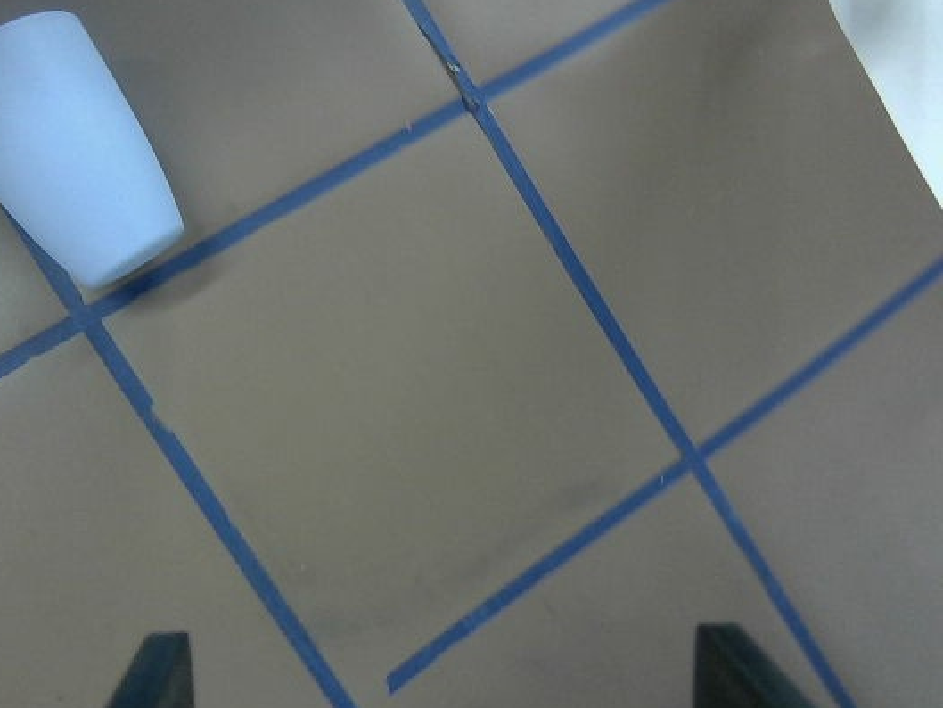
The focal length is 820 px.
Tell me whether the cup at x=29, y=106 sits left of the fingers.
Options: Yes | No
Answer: Yes
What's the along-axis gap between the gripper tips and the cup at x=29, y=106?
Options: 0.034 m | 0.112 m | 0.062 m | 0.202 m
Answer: 0.202 m
